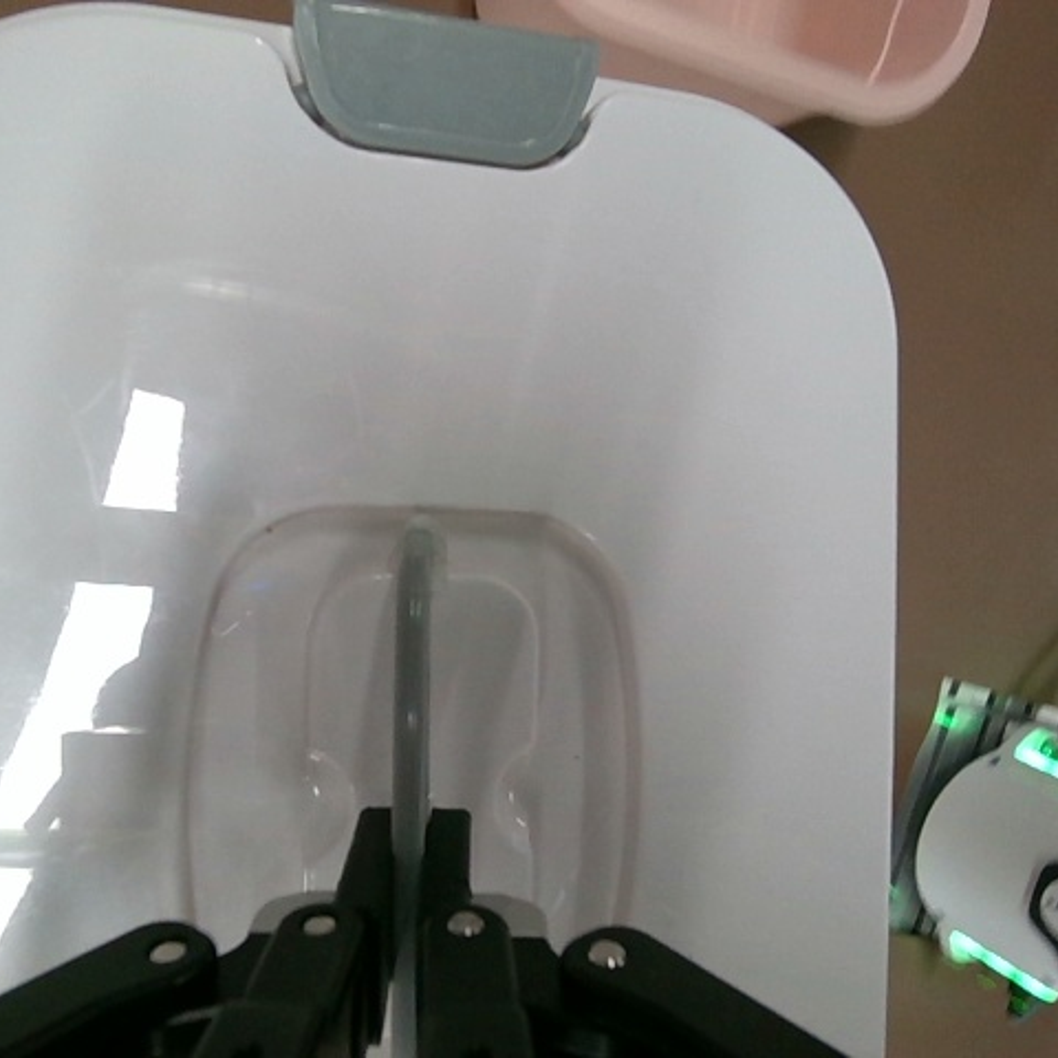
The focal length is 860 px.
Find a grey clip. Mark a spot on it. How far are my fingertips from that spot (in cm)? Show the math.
Where the fingertips would meet: at (411, 861), depth ≈ 16.4 cm
Grey clip: at (441, 84), depth ≈ 17.8 cm
Forward = object depth − fingertip depth = 17.8 − 16.4 = 1.4 cm
Right of the fingertips ≈ 0.5 cm
Down from the fingertips ≈ -15.7 cm
Straight-line distance = √(forward² + right² + down²) = √(1.4² + 0.5² + (-15.7)²) = 15.8 cm
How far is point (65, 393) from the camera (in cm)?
17.6
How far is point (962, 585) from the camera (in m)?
0.609
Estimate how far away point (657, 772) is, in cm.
20.5
